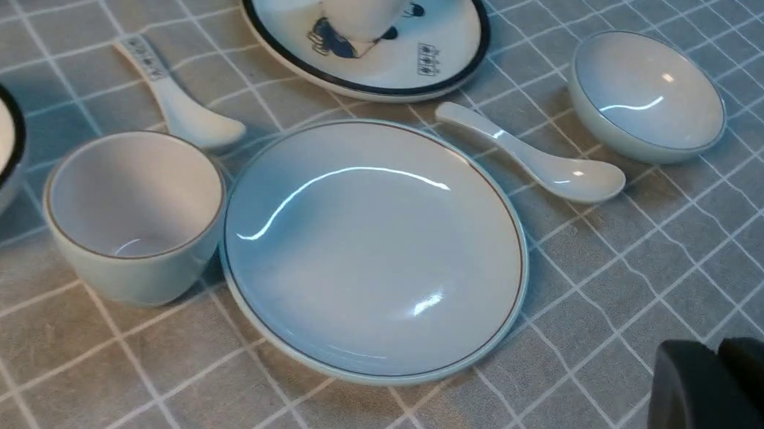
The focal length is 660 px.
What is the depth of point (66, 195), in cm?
29.5
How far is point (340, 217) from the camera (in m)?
0.402
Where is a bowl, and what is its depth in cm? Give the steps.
Location: (646, 100)
Endpoints: (572, 63), (720, 137)
Size in the image = sqrt((720 - 572)^2 + (137 - 63)^2) = 165 px
True size ≈ 13.3 cm
Depth = focal length * true size / size in the image = 660 * 13.3 / 165 = 53.2 cm
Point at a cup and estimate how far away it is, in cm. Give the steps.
Location: (134, 187)
Endpoints: (123, 302), (140, 131)
Size in the image = sqrt((140 - 123)^2 + (302 - 131)^2) = 172 px
True size ≈ 8.1 cm
Depth = focal length * true size / size in the image = 660 * 8.1 / 172 = 31.1 cm
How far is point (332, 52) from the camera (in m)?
0.483
